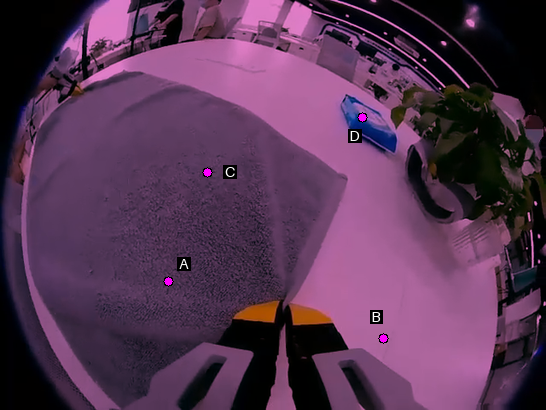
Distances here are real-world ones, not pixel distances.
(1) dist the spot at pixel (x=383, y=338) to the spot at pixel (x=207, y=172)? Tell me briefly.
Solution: Best guess: 22.5 cm.
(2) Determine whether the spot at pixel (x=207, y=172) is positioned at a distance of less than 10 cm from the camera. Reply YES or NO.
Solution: NO.
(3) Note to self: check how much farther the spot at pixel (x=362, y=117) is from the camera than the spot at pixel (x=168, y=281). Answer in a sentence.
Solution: The spot at pixel (x=362, y=117) is 18.6 cm farther back.
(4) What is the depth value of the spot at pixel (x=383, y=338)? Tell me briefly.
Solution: Somewhere near 11.9 cm.
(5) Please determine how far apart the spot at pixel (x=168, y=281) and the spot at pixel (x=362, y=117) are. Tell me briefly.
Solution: Best guess: 37.7 cm.
